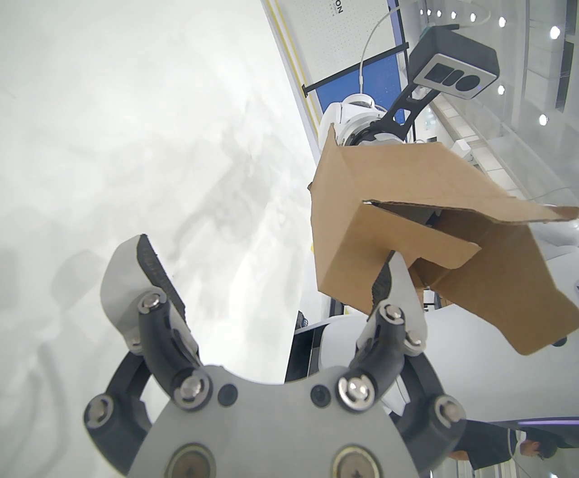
Operator: Compare the depth of the point at 277,336 and the point at 63,353; which is closer to the camera?
Robot: The point at 63,353
Operator: The point at 226,31 and the point at 338,275: which of them is farther from the lens?
Robot: The point at 226,31
Operator: camera to the point at 351,25 distance pls
Robot: 207.5 cm
Operator: Could you figure out which of the point at 59,276 and the point at 262,246 is farther away?
Robot: The point at 262,246
Operator: The point at 338,275 is how far from the point at 226,31?
Robot: 41.0 cm
